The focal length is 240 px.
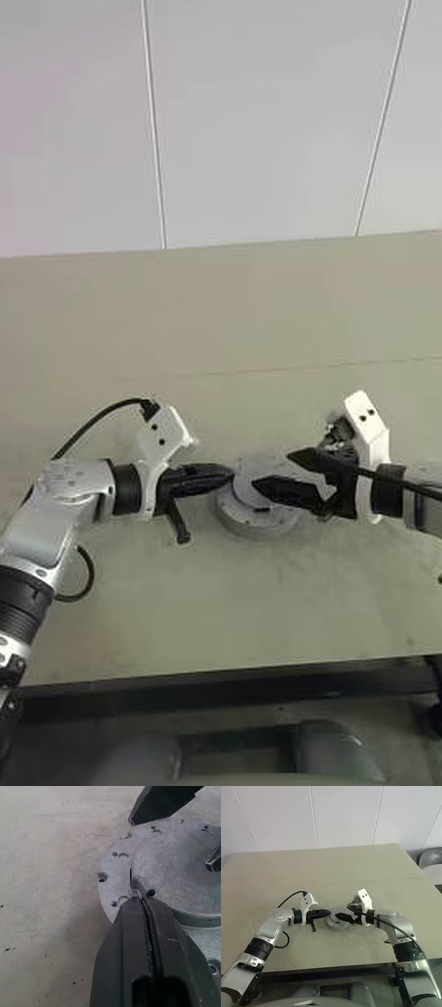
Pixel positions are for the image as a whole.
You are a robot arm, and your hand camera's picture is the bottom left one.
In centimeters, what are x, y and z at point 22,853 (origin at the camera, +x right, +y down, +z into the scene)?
(-6.7, -3.3, 18.0)

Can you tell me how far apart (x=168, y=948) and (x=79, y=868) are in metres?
0.115

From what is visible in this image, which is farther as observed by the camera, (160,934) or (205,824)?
(205,824)

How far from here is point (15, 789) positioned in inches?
9.71

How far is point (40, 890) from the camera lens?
0.513 ft

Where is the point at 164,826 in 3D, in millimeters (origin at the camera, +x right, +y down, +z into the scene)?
(32, -41, 136)

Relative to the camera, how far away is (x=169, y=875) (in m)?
0.107

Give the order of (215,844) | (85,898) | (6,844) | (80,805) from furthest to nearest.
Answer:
(80,805), (6,844), (85,898), (215,844)

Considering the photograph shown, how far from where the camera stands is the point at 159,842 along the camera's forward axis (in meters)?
0.121

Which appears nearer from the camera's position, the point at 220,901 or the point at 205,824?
the point at 220,901

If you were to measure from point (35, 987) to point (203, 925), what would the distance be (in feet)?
0.276

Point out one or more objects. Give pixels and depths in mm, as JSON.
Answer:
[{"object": "lid", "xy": [198, 896], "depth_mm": 99}]

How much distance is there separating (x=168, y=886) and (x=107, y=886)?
2.9 centimetres

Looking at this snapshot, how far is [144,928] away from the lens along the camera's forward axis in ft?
0.246

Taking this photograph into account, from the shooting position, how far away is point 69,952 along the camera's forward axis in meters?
0.128

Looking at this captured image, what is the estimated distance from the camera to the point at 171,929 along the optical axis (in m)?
0.075

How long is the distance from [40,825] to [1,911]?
0.295ft

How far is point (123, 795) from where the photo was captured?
0.227 m
